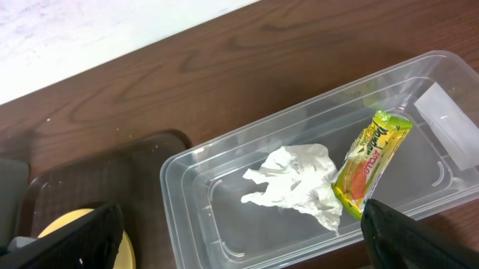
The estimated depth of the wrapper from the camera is twenty-eight centimetres.
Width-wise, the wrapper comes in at five centimetres.
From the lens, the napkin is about twenty-nine centimetres away.
